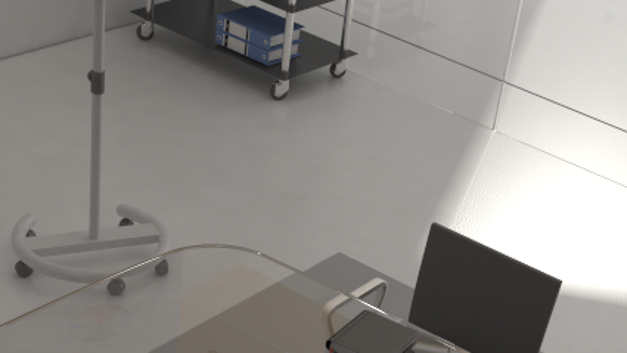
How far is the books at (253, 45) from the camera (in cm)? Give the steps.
Opposite edges: (215, 42), (300, 41)
Physical size ≈ 40.5 cm
Size in the image = √((300 - 215)² + (42 - 41)²) = 85 px
Focal length ≈ 1310 px
Depth = focal length · physical size / size in the image = 1310 · 40.5 / 85 = 624.2 cm
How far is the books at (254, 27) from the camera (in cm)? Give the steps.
Opposite edges: (216, 27), (301, 31)
Physical size ≈ 40.5 cm
Size in the image = √((301 - 216)² + (31 - 27)²) = 85 px
Depth = focal length · physical size / size in the image = 1310 · 40.5 / 85 = 624.2 cm
